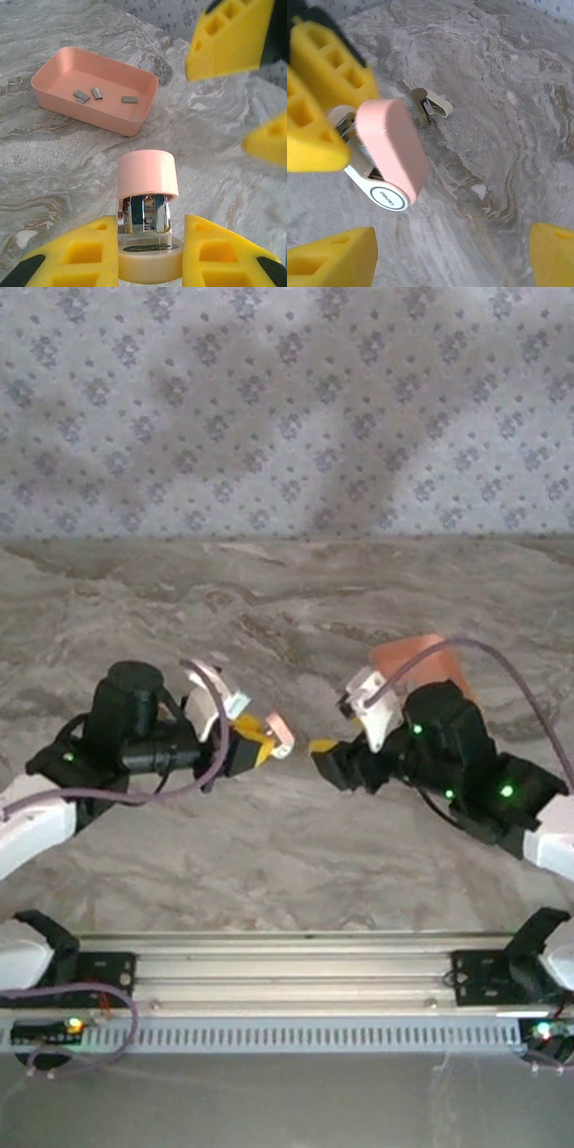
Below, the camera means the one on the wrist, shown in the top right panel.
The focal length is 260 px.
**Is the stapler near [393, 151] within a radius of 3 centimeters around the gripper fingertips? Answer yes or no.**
No.

